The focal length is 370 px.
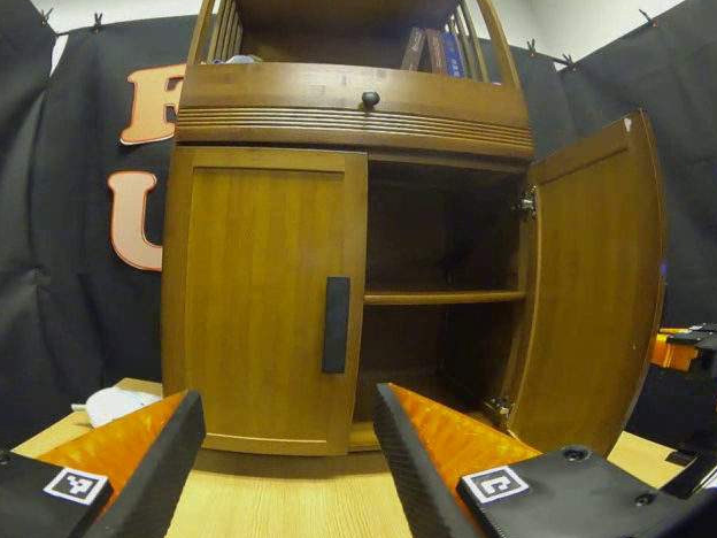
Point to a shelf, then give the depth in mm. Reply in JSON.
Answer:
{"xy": [445, 297], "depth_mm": 533}

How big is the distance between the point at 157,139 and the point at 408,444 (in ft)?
3.62

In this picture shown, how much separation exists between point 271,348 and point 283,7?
0.93m

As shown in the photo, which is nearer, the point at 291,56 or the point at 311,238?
the point at 311,238

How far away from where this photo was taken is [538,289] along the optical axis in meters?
0.53

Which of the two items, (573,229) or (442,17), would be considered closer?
(573,229)

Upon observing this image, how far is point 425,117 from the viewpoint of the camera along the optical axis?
50.6cm

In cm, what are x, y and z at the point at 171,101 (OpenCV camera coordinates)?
(-55.2, -57.4, 89.9)

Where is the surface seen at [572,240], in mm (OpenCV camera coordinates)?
(307, -34, 458)

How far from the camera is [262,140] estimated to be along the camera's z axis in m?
0.47

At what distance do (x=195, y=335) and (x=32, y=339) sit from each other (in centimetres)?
77.2

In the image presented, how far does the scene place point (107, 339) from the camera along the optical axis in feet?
2.99

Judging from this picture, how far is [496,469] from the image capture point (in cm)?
9.1

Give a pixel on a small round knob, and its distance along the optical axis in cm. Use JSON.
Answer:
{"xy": [370, 100], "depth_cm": 47.0}

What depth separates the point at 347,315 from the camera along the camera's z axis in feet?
1.60

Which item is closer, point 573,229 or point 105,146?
point 573,229

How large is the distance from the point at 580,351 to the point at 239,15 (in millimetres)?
1123

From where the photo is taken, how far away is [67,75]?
2.554ft

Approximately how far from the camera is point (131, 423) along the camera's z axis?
0.356ft
